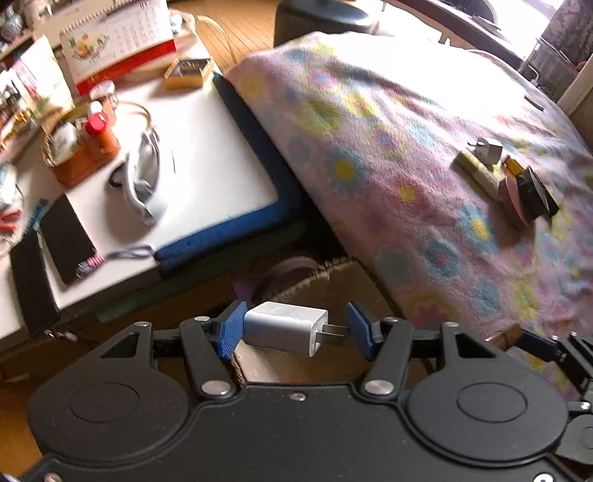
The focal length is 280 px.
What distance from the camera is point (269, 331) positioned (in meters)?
0.130

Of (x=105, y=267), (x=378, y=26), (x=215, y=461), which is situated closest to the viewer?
(x=215, y=461)

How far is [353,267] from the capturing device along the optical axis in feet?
1.071

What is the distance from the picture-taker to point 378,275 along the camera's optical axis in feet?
1.044

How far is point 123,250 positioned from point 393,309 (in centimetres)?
35.6

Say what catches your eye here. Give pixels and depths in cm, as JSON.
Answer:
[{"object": "orange basket", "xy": [82, 148], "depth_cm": 32.1}, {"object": "cardboard box", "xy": [334, 289], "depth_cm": 34.5}, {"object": "grey pouch", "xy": [146, 174], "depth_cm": 34.4}, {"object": "grey plug", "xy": [489, 150], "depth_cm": 31.3}, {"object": "flowered blanket", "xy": [389, 122], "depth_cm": 34.6}, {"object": "calendar", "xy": [119, 41], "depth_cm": 37.3}]

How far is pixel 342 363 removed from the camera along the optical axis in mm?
355

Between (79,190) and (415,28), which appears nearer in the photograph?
(79,190)

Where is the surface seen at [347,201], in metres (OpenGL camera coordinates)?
(0.059, 0.048, -0.336)

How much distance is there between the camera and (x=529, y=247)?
283 mm

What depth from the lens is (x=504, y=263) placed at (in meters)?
0.270

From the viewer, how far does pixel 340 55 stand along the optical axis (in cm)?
40.9

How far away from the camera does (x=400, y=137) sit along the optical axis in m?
0.333

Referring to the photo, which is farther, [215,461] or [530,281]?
[530,281]

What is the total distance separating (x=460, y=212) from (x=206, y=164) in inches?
14.32

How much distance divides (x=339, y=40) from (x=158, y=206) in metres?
0.462

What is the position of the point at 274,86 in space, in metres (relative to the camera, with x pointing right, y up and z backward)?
(-0.041, 0.255, -0.406)

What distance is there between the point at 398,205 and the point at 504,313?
0.186 metres
